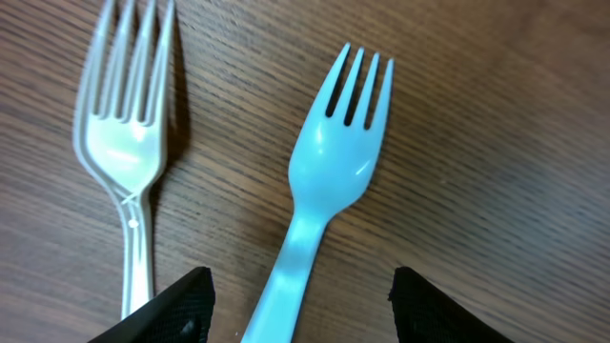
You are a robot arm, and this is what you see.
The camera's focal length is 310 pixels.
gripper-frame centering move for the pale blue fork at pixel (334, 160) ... right: 0.010 m, up: 0.034 m
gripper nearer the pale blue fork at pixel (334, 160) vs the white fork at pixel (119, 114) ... the pale blue fork
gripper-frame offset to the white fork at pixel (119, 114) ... left: 0.057 m, up: 0.046 m, forward: 0.023 m
